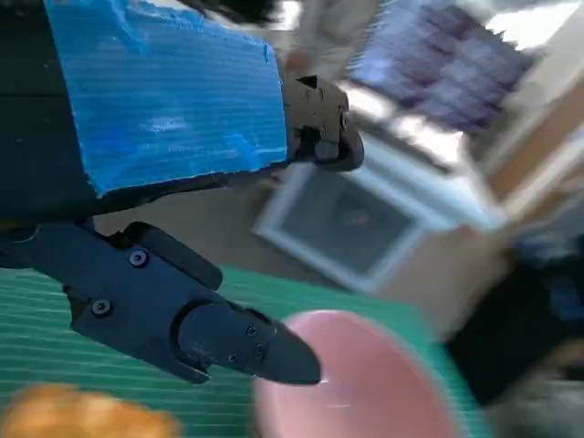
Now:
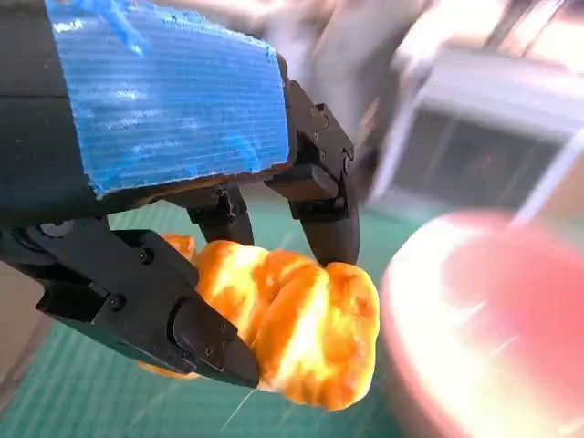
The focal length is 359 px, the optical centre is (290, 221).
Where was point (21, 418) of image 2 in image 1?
out of view
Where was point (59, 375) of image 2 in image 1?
out of view
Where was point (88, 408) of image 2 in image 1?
out of view
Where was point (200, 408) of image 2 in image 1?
out of view
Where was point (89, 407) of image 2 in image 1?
out of view
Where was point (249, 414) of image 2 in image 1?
out of view
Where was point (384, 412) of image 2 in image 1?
out of view
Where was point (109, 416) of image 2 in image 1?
out of view
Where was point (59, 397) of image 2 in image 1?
out of view
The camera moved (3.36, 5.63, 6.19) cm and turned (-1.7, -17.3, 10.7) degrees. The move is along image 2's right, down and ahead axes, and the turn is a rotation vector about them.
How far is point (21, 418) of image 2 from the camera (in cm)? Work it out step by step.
Same point in image 1: out of view, so can't triangulate
Estimated depth ≈ 21.3 cm
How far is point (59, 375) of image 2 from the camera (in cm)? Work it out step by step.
Same point in image 1: out of view, so can't triangulate
Estimated depth ≈ 23.5 cm
